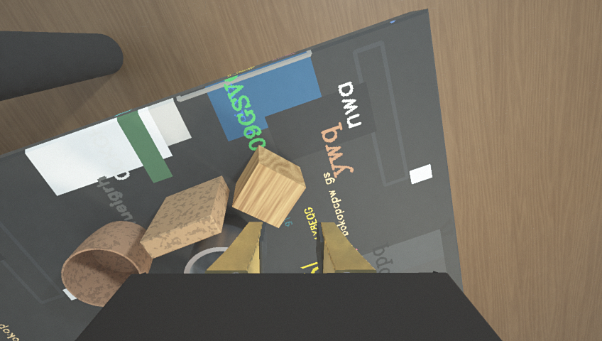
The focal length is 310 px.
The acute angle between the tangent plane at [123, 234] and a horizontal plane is 86°.
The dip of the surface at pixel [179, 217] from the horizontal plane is 90°.
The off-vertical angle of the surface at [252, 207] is 90°.
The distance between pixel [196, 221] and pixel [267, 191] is 4 cm.
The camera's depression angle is 66°.
